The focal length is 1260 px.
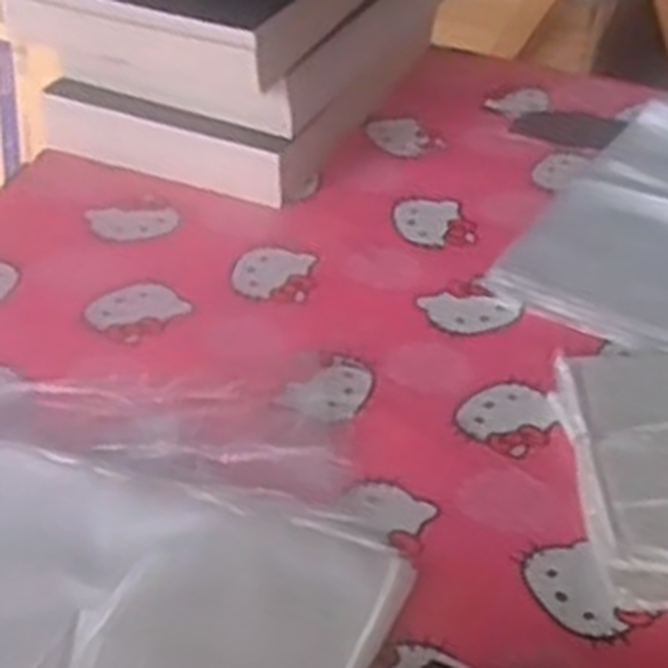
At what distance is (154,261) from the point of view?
1.14m

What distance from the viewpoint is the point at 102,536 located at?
0.82 metres

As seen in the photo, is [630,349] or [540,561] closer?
[540,561]

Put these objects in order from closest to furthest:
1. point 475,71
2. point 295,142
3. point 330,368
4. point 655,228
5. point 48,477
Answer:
point 48,477, point 330,368, point 655,228, point 295,142, point 475,71

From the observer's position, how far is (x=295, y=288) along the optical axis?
1.10m

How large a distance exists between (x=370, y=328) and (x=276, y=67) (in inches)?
10.45

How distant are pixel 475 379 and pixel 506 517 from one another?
0.514 feet

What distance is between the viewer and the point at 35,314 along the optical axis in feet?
3.47

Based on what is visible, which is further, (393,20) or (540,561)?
(393,20)

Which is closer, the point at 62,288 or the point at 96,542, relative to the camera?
the point at 96,542

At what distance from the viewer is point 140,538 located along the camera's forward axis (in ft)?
2.71

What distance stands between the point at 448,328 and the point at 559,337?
93 millimetres

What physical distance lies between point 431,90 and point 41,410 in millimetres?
665

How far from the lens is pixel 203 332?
3.424 feet

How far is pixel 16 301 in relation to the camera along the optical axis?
1.07m

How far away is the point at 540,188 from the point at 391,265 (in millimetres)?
213

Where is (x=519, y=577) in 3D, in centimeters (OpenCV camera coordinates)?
(12.4, 16.2, 83.0)

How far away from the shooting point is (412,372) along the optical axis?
101.0 cm

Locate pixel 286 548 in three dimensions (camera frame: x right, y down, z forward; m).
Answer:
(-0.031, 0.141, 0.822)

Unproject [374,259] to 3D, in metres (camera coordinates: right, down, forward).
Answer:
(0.036, -0.067, 1.144)

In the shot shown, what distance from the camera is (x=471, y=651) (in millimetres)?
776

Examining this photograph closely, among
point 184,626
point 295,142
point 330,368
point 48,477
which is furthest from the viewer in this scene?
point 295,142

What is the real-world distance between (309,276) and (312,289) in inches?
0.91
